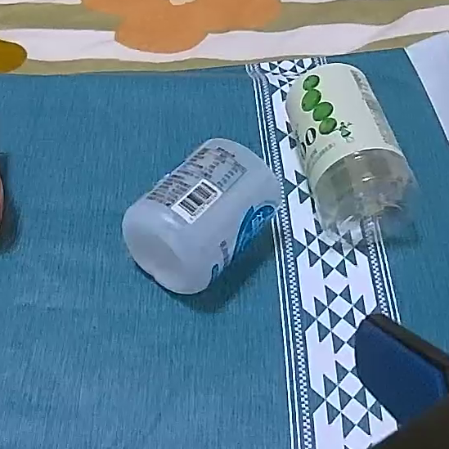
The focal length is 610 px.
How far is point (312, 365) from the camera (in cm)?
30.8
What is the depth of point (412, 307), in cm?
32.7
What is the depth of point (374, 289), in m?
0.337
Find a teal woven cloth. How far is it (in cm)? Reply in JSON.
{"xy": [82, 326], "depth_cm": 32.9}
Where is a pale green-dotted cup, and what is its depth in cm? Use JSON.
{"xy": [347, 151], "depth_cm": 33.3}
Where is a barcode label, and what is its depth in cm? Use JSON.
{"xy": [197, 195], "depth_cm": 31.3}
